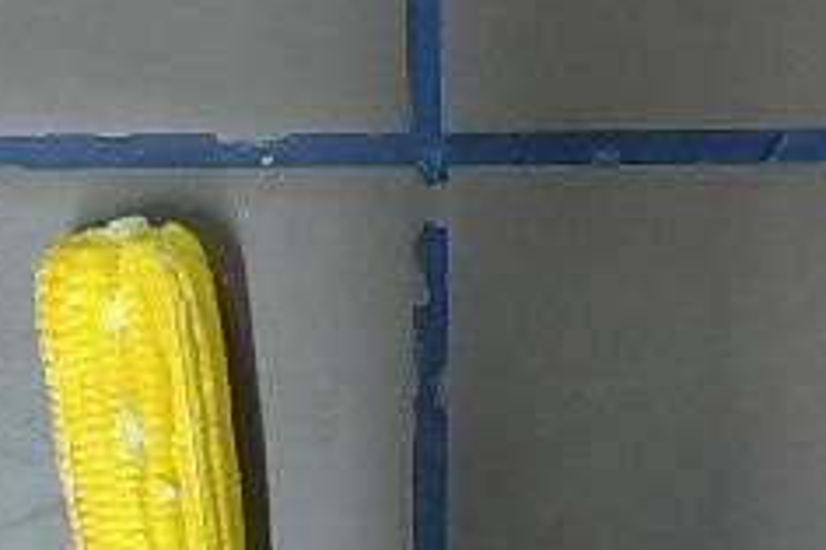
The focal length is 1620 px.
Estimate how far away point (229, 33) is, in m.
0.479
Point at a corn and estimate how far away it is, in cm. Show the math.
Pixel: (127, 292)
Endpoints: (78, 546), (244, 522)
Size in the image = sqrt((244 - 78)^2 + (546 - 522)^2) = 168 px
Physical size: about 4.7 cm
Distance = focal length * physical size / size in the image = 1620 * 4.7 / 168 = 45.3 cm
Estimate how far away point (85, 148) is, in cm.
48.4
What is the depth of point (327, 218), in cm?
48.5
